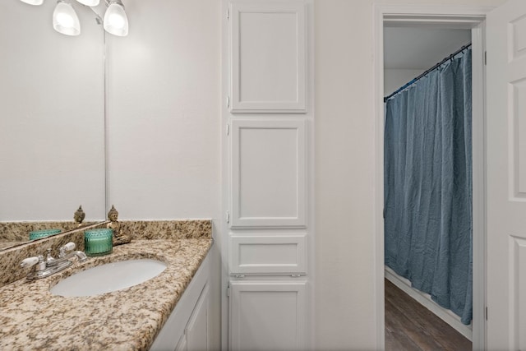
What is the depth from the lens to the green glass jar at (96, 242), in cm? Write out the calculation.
Edges: (83, 242), (113, 242)
Physical size across the view ≈ 12.6 cm
Apparent size = 113 - 83 = 30 px
Focal length ≈ 250 px
Depth = focal length × physical size / apparent size = 250 × 12.6 / 30 = 105.0 cm
